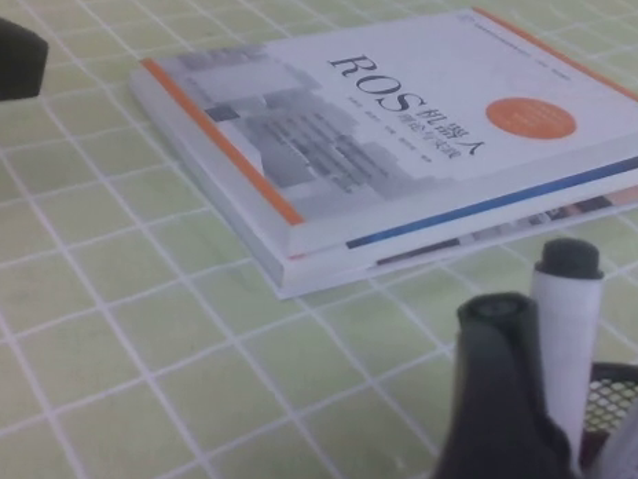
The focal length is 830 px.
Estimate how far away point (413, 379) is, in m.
0.351
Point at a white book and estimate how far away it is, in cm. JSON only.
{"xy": [348, 135], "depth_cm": 44.3}
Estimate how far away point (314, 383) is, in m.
0.344
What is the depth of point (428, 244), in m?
0.420
